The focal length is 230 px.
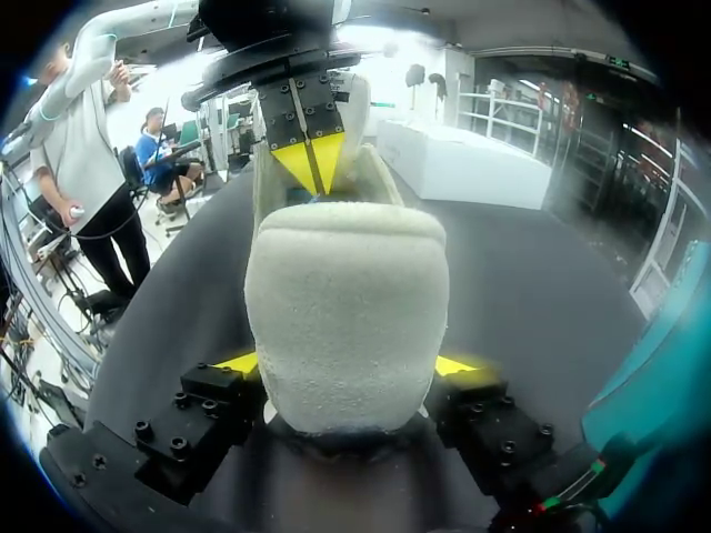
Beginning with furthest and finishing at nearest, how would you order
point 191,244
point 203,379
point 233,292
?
point 191,244
point 233,292
point 203,379

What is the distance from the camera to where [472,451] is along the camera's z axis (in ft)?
0.163

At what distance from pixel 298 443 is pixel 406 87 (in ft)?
16.209

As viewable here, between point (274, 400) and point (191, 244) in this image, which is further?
point (191, 244)

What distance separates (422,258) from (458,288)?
5.91 inches

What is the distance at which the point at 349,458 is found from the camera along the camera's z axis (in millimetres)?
95

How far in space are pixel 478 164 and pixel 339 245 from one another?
35.4 cm

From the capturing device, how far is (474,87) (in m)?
3.251

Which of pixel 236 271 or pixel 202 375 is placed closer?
pixel 202 375

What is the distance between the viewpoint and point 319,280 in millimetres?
64

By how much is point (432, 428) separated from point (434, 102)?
5.136 meters

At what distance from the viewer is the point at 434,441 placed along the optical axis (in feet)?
0.323

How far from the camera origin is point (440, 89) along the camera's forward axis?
3.334m

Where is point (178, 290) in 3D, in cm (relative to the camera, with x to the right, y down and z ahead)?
(-17.0, 2.1, 18.9)

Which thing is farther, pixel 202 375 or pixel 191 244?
pixel 191 244

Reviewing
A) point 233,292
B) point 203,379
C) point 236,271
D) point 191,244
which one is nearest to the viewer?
point 203,379

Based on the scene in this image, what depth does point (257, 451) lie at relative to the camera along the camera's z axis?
9.3cm

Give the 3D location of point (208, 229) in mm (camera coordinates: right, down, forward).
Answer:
(-194, -56, 281)

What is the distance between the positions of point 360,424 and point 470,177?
369 millimetres

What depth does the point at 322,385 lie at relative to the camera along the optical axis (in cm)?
7.3

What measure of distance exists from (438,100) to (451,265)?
4.975 metres

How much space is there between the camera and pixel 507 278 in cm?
20.1

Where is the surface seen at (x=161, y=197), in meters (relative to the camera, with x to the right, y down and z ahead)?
(-2.050, -0.798, 1.882)
